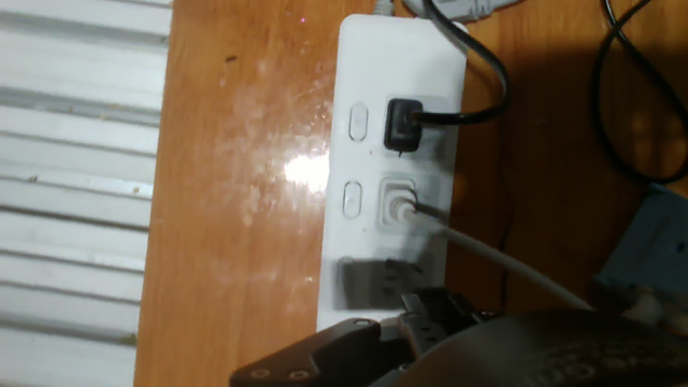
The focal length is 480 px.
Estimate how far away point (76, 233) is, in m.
0.309
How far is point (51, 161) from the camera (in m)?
0.308
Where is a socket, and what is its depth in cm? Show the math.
Position in the image: (400, 62)
Endpoints: (330, 171), (453, 182)
Size in pixels = √((453 − 330)² + (182 − 171)²) = 123 px
Real size ≈ 6.8 cm
Distance = focal length × real size ÷ size in pixels = 480 × 6.8 ÷ 123 = 26.5 cm
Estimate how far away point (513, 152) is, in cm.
29.5
